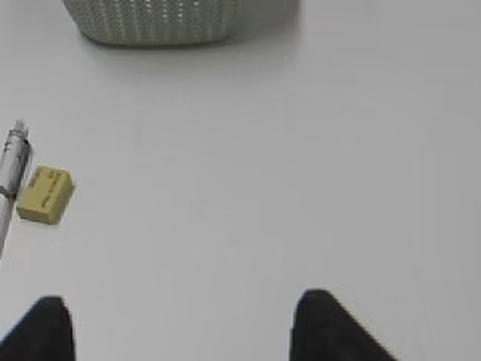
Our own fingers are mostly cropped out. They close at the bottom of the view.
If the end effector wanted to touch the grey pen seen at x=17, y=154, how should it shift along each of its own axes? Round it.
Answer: Left: 9 centimeters, down: 8 centimeters, forward: 31 centimeters
